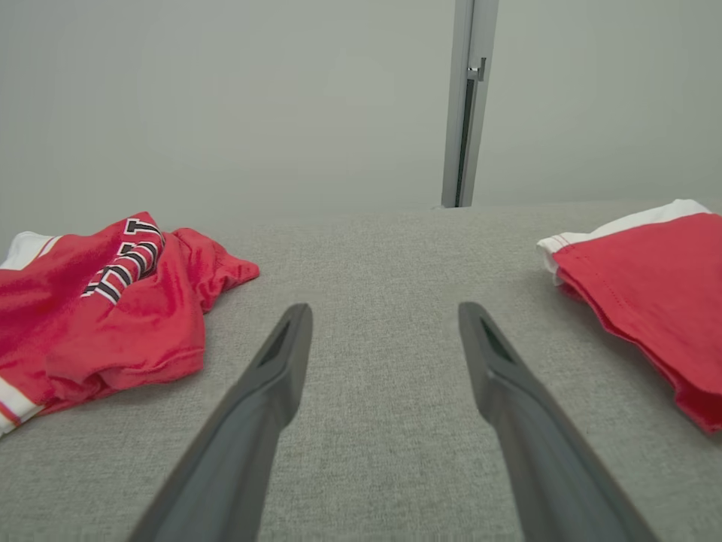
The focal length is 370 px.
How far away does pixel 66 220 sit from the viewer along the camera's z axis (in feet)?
2.463

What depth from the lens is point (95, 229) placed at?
0.760 m

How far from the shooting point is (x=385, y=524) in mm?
144

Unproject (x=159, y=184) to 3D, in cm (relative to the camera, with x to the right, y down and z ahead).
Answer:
(-37.5, -16.0, 72.2)

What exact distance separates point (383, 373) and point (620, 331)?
13.5 cm

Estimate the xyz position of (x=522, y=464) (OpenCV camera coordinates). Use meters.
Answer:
(0.029, 0.036, 0.063)

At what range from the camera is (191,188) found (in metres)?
0.727

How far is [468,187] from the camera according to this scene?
73.3 cm

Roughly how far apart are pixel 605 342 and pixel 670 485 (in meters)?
0.087

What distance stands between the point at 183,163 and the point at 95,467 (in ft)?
2.072

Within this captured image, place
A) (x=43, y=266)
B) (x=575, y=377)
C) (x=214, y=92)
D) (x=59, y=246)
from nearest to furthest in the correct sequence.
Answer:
1. (x=575, y=377)
2. (x=43, y=266)
3. (x=59, y=246)
4. (x=214, y=92)

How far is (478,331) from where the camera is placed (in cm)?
8.9

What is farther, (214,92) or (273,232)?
(214,92)

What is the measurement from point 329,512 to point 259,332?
0.404ft

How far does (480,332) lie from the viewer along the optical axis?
0.292 feet

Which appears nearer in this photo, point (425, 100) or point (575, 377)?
point (575, 377)

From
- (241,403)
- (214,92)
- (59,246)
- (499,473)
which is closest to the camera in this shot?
(241,403)

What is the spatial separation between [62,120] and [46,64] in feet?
0.285

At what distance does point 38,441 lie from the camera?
0.622ft

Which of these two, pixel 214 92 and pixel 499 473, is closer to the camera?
pixel 499 473

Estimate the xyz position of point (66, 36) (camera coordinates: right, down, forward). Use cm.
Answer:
(-45.3, -36.1, 59.2)

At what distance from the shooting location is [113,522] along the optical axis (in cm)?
15.4

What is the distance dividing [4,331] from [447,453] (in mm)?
261
